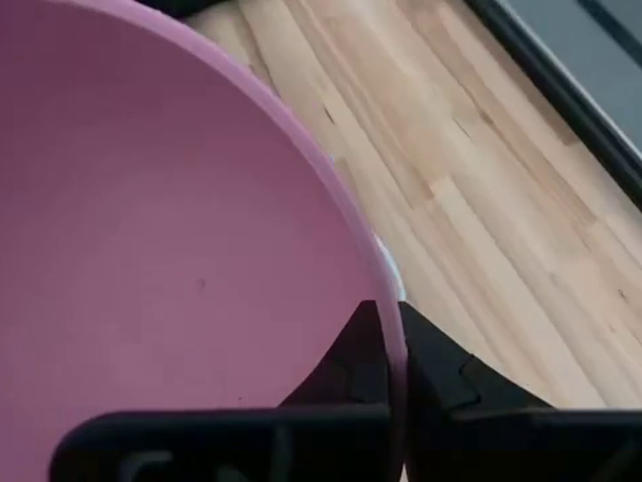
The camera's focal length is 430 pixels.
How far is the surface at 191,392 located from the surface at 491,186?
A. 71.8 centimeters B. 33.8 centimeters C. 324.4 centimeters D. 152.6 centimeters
B.
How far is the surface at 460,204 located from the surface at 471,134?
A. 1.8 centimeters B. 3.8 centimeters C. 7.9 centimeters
C.
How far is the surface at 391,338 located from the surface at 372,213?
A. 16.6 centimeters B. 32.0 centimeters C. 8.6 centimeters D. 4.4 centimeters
B.
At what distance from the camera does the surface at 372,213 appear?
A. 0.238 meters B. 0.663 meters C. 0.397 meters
C.
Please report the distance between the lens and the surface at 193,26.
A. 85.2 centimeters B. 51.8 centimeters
B.
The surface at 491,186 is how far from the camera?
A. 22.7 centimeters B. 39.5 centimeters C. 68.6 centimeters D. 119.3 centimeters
B.
